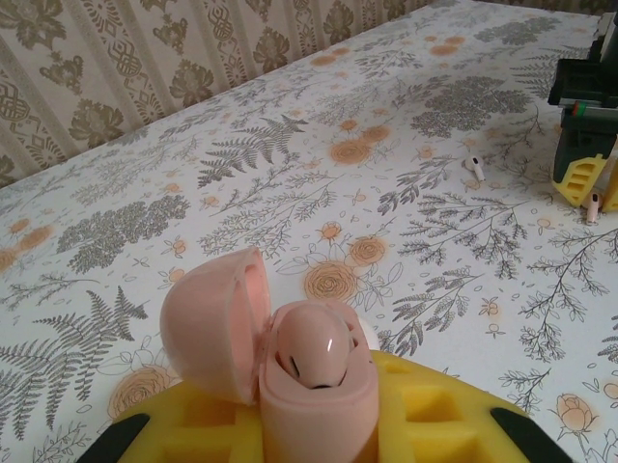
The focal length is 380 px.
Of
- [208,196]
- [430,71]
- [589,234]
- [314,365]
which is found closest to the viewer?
[314,365]

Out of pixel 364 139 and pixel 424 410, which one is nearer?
pixel 424 410

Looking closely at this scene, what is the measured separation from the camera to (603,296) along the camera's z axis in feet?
0.788

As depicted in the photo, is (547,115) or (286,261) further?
(547,115)

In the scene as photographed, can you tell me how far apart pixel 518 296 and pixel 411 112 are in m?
0.265

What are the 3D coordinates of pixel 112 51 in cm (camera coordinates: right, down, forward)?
(-25.1, -22.7, 46.7)

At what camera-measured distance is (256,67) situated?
23.35 inches

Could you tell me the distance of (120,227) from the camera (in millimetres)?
369

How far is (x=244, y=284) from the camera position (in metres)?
0.074

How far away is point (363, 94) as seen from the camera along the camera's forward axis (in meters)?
0.491

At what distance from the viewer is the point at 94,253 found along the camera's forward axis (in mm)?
348

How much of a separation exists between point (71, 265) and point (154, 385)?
166mm

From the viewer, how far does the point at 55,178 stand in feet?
1.500

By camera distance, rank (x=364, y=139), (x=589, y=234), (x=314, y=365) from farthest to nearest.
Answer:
(x=364, y=139), (x=589, y=234), (x=314, y=365)

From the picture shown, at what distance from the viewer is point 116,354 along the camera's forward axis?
0.871ft

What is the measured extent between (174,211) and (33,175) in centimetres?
25.1

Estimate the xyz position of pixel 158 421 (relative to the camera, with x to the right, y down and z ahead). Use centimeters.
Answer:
(-2.6, 3.2, 6.2)

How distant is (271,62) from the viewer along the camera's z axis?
604 mm

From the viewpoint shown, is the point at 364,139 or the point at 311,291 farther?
the point at 364,139

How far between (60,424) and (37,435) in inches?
0.54

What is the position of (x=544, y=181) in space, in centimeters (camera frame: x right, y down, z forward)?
(20.1, -4.4, 32.4)

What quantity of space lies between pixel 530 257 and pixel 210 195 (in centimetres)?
29.0

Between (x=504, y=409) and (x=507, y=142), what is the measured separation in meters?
0.370
